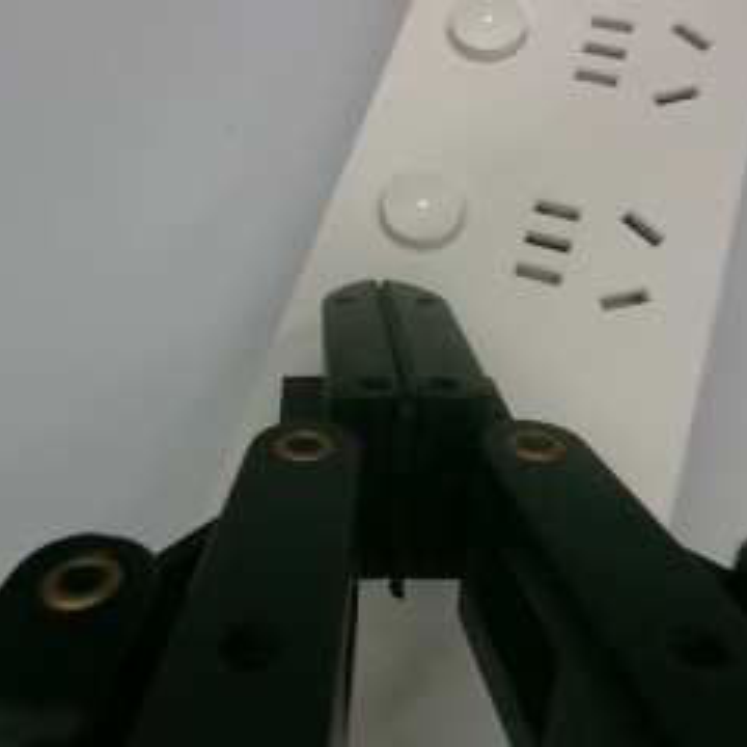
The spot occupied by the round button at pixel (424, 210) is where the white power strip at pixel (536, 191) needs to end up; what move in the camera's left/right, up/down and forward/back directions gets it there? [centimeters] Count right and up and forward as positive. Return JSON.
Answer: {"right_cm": -2.1, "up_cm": -0.4, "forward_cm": -0.1}
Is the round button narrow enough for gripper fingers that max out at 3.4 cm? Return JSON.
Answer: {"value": true}
